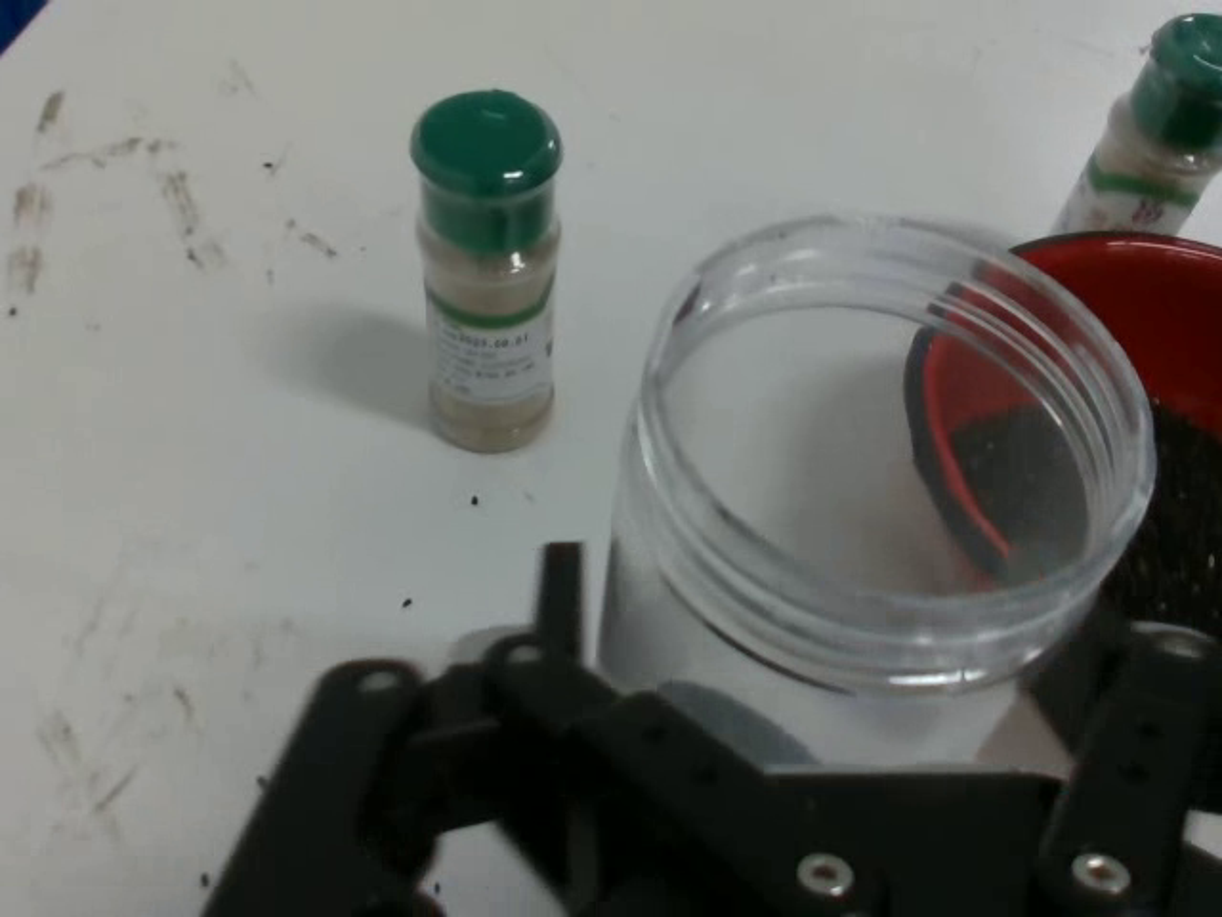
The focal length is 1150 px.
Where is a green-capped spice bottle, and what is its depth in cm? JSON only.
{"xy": [487, 268], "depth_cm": 29.1}
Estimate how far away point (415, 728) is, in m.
0.134
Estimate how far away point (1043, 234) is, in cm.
42.8
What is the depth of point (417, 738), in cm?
13.2
